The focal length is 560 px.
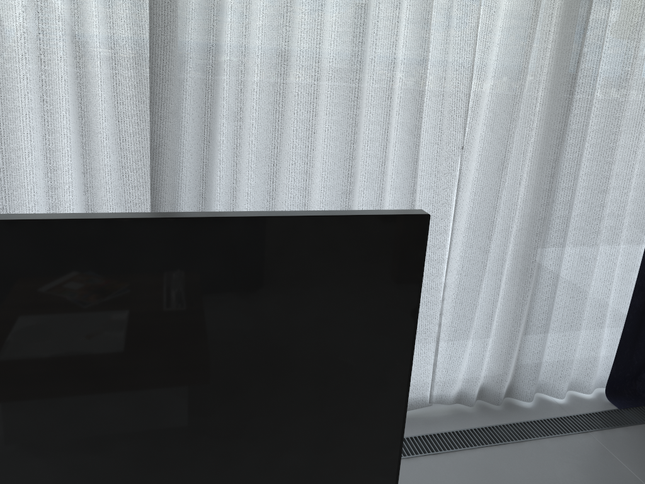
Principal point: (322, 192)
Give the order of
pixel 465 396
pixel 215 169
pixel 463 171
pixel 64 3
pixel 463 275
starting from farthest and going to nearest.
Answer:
pixel 465 396 → pixel 463 275 → pixel 463 171 → pixel 215 169 → pixel 64 3

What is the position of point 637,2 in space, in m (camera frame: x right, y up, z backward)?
(1.17, 0.71, -2.07)

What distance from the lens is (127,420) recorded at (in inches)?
21.3

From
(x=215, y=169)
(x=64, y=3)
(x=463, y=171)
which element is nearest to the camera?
(x=64, y=3)

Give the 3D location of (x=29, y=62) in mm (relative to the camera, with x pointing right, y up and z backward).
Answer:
(-881, 389, -1671)

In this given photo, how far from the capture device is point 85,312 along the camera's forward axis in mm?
504

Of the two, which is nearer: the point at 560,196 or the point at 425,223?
the point at 425,223

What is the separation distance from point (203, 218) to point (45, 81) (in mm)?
1393

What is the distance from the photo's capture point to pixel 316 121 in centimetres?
188

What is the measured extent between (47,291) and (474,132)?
1.79 m

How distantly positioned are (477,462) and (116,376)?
1.92 m

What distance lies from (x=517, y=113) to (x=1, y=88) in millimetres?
1690

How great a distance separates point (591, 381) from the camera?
2525 millimetres

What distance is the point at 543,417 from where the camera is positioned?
2372 mm

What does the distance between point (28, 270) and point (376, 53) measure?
5.26ft

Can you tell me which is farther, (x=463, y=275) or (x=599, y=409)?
(x=599, y=409)

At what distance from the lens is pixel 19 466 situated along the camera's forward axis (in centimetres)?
52

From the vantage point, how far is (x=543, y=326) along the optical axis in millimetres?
2369

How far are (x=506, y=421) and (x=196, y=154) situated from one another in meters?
1.68

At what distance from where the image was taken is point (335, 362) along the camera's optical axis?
59 centimetres

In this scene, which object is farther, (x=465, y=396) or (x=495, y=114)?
(x=465, y=396)

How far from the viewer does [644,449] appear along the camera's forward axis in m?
2.22

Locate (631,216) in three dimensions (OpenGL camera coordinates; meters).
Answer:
(1.33, -0.10, -2.39)
